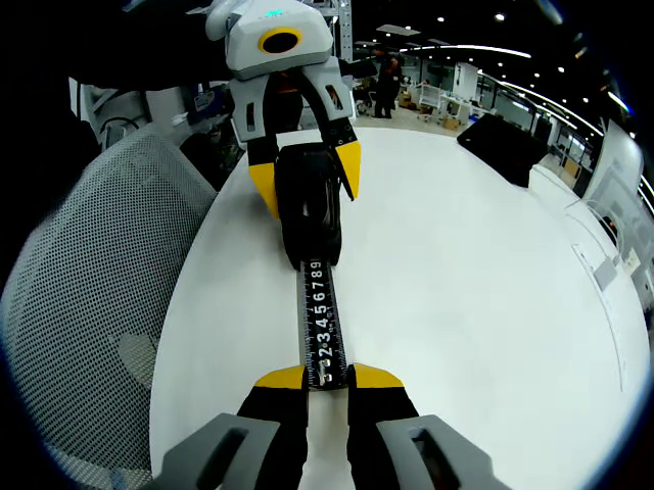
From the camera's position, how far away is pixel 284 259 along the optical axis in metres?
0.19

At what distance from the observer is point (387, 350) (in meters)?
0.13

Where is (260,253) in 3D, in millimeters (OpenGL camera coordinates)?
(-64, 5, -194)

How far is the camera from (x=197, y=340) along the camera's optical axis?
0.14m

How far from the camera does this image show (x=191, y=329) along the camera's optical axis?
0.14m

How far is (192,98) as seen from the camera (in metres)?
1.73

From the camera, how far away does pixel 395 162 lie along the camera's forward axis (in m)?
0.31

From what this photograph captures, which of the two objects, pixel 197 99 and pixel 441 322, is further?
pixel 197 99

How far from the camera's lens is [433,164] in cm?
31.8

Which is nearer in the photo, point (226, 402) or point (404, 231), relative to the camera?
point (226, 402)

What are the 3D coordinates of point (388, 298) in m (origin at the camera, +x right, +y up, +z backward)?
(0.045, -0.030, -0.159)

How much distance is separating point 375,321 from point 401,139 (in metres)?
0.42

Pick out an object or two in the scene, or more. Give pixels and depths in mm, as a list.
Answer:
- black tape measure case [309, 199]: 150 mm

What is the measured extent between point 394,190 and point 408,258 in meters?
0.12

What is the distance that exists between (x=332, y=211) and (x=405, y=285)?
8.2 cm

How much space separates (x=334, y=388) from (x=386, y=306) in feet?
0.24

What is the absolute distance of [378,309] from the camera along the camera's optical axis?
0.15m

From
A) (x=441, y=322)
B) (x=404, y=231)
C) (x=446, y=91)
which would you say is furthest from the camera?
(x=446, y=91)
